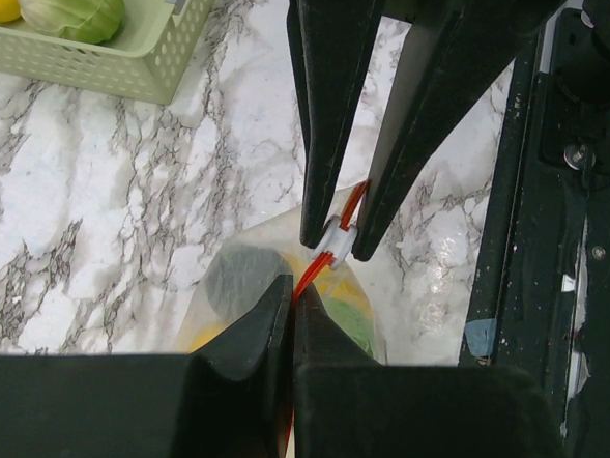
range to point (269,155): 415 mm
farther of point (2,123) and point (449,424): Point (2,123)
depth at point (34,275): 381 mm
